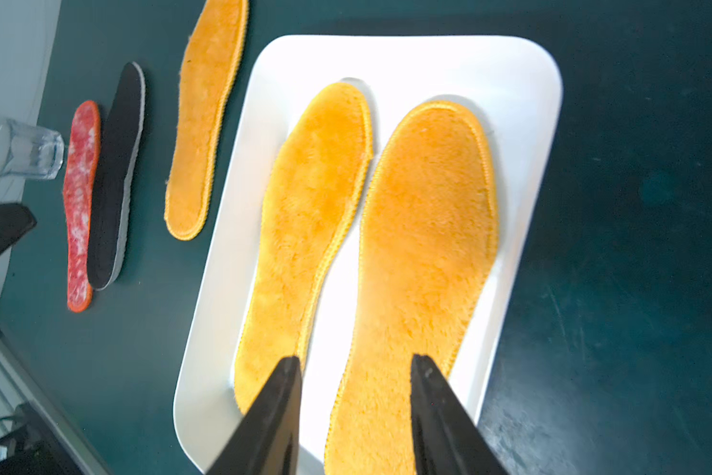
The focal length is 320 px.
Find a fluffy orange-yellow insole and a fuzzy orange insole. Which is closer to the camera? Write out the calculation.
Fluffy orange-yellow insole: at (428, 229), depth ≈ 18.0 cm
Fuzzy orange insole: at (217, 40), depth ≈ 30.0 cm
Compare the depths: 18.0 < 30.0
Closer: fluffy orange-yellow insole
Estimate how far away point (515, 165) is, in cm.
17.2
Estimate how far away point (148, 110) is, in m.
0.358
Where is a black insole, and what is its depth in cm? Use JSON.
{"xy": [121, 129], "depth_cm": 36.9}
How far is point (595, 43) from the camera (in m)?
0.164
